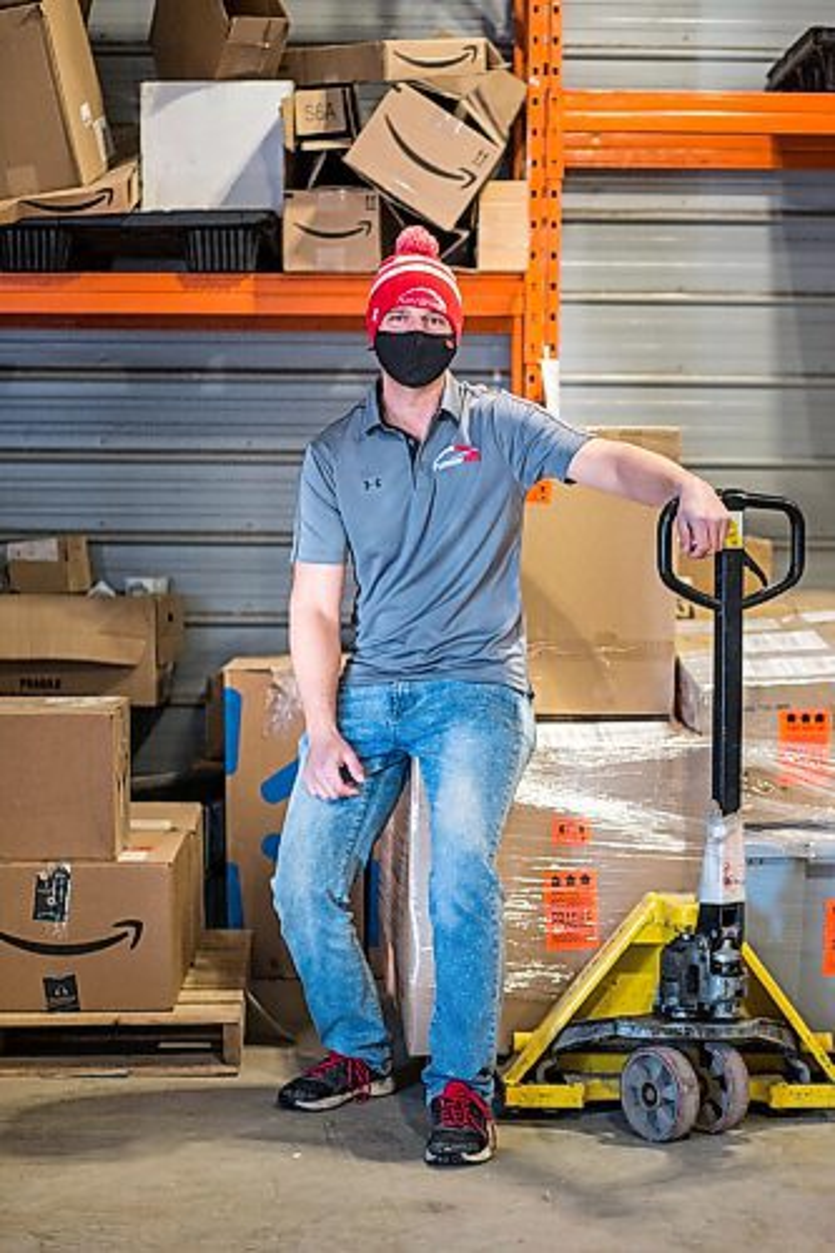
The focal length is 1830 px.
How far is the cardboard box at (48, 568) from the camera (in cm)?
516.8
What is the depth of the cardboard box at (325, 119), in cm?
450.8
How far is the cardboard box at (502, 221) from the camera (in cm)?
453.9
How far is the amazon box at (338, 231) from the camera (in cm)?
451.6
